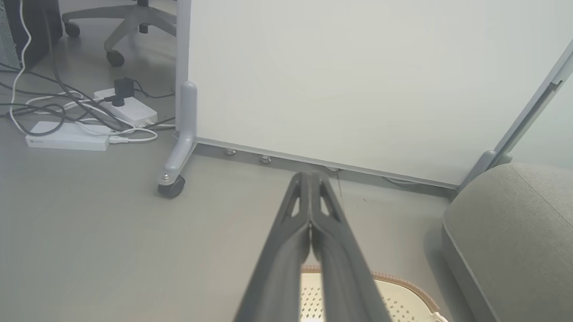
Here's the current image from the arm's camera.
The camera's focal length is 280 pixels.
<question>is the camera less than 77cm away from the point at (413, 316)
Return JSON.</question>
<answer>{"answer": true}</answer>
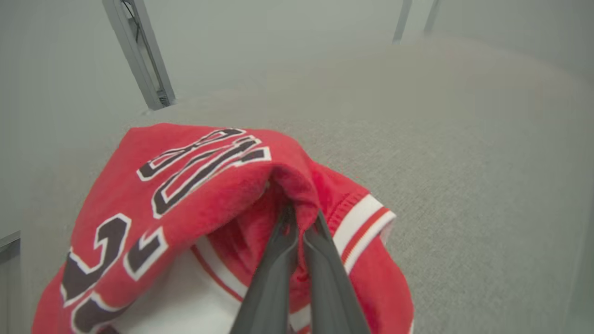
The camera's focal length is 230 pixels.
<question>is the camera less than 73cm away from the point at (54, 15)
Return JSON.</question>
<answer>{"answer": true}</answer>
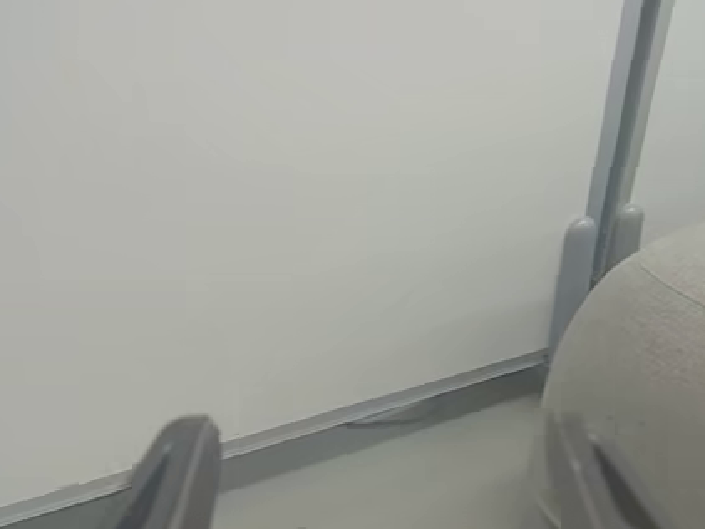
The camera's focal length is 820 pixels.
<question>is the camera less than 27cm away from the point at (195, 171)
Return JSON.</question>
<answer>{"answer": false}</answer>
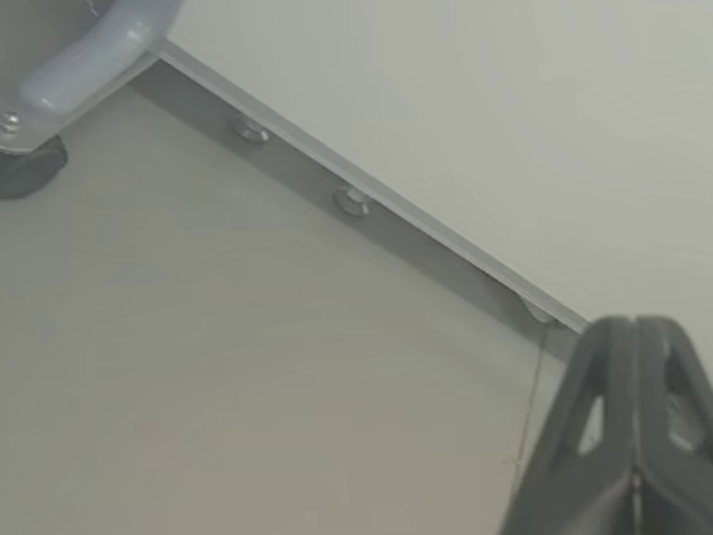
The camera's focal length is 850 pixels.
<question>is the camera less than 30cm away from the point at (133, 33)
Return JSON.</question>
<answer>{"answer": false}</answer>
